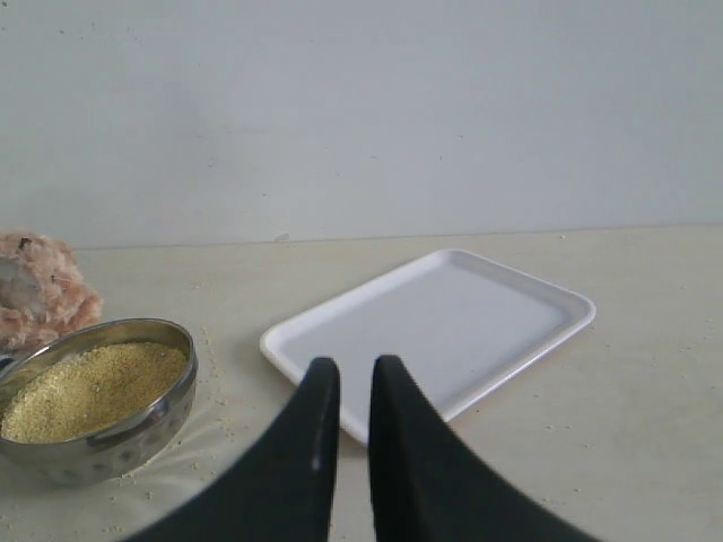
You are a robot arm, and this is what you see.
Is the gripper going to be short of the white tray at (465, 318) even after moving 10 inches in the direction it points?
Yes.
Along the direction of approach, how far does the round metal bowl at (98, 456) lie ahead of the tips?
Counting only the direction the gripper points, the round metal bowl at (98, 456) is ahead of the jaw tips by 7.1 inches.
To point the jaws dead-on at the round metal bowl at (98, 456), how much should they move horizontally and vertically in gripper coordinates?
To center the round metal bowl at (98, 456) on the tool axis, the gripper moves 6.2 inches to the left and 6.7 inches down.
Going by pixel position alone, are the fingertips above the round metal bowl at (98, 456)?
Yes.
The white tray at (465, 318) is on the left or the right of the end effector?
In this image, the white tray at (465, 318) sits on the gripper's right.
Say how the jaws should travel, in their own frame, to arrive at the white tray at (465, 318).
The TCP reaches the white tray at (465, 318) after a tool-frame translation of 4.1 inches to the right, 6.8 inches down and 14.2 inches forward.
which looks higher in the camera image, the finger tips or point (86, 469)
In the camera image, the finger tips appear higher than point (86, 469).
